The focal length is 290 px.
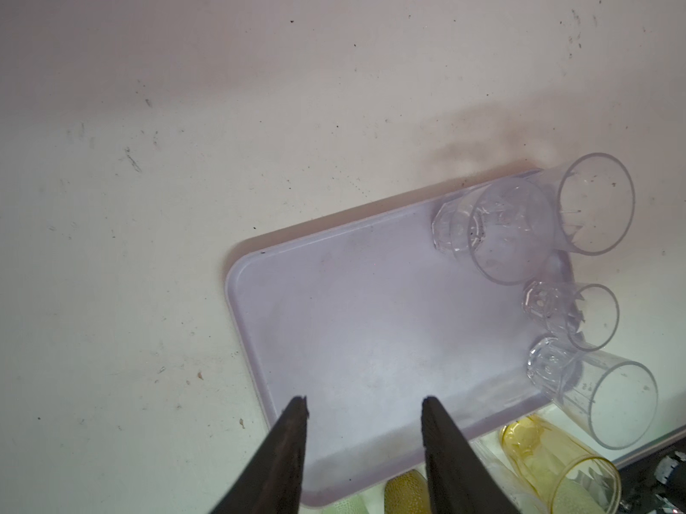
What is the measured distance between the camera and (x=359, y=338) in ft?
1.027

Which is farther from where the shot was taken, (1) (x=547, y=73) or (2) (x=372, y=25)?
(1) (x=547, y=73)

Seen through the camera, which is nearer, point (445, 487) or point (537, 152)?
point (445, 487)

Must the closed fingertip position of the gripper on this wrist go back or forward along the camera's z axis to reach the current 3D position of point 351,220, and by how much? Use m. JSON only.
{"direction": "forward", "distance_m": 0.207}

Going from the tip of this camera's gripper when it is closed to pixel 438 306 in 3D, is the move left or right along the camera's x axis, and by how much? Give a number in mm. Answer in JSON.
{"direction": "right", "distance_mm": 103}

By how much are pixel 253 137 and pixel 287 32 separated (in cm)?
10.0

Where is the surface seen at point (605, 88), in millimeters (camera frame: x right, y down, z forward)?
(321, -193, 324)

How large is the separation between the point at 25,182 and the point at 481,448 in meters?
0.522

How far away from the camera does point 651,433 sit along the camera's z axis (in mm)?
383

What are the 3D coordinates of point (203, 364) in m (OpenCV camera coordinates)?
(-0.136, 0.099, 0.299)

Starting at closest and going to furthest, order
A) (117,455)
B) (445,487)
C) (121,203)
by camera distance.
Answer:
(445,487)
(121,203)
(117,455)

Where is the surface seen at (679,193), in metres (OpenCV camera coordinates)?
(0.454, -0.080, 0.352)

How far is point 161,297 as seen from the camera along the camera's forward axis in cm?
28.8

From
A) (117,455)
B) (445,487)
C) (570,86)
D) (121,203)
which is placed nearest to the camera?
(445,487)

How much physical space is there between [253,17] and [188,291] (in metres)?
0.250

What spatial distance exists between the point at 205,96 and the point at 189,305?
185 mm

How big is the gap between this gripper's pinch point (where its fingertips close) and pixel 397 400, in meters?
0.259

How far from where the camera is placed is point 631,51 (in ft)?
1.062

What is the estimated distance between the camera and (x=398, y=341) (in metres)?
0.319

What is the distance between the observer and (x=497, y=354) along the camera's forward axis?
0.337 meters

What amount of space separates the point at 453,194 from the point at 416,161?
5.2cm

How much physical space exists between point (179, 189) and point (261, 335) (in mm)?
151

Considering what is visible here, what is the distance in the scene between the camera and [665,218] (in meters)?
0.352

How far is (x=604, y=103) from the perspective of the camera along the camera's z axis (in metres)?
0.326

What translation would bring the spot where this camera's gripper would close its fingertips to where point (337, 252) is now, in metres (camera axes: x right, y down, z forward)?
(-0.011, -0.054, 0.206)

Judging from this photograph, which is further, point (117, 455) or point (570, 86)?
point (570, 86)

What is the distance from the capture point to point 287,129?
286 millimetres
